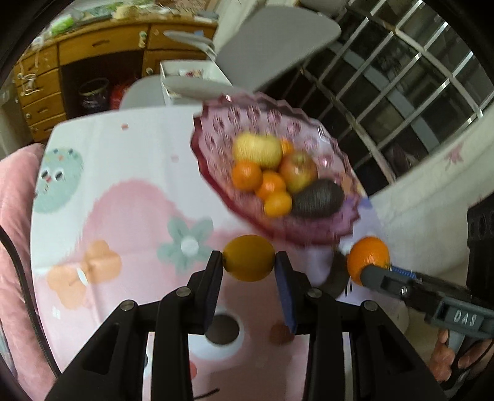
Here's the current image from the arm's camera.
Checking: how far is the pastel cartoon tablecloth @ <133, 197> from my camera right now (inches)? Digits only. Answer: 8.2
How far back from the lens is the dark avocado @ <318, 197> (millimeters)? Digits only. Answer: 230
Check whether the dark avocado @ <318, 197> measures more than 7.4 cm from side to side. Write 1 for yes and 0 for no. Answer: 0
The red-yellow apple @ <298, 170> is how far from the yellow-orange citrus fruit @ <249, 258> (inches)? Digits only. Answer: 7.3
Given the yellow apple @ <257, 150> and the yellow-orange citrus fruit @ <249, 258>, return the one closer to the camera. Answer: yellow-orange citrus fruit
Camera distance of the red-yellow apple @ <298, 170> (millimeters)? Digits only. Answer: 260
